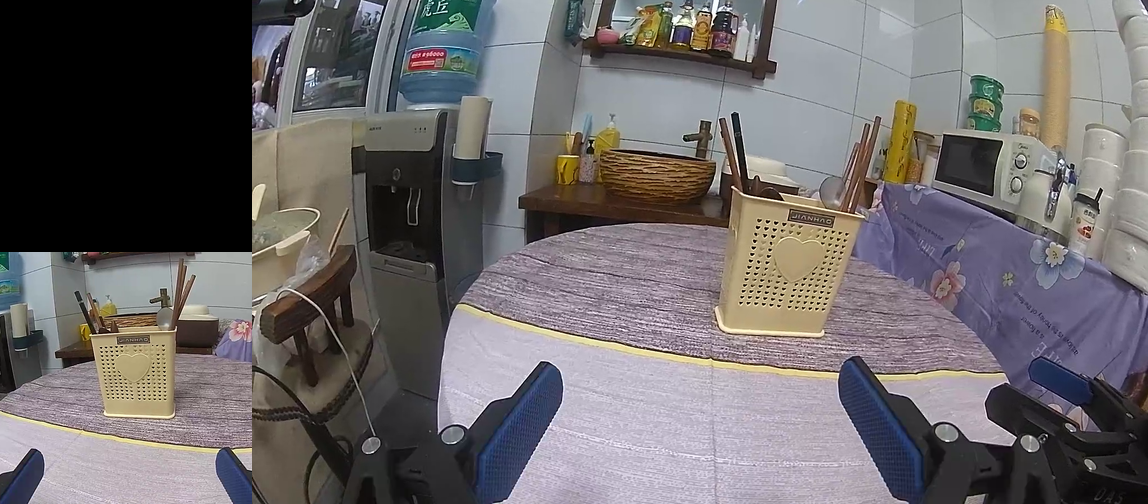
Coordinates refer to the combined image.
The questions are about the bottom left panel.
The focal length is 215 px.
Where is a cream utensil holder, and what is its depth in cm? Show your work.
Pixel: (138, 377)
Edges: (97, 371), (174, 372)
Apparent size = √((174 − 97)² + (372 − 371)²) = 77 px
True size ≈ 13.0 cm
Distance = focal length × true size / apparent size = 215 × 13.0 / 77 = 36.3 cm
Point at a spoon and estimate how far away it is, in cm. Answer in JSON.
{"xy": [166, 318], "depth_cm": 35.5}
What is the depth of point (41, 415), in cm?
42.2
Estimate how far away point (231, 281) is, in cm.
112.1
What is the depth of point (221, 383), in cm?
49.4
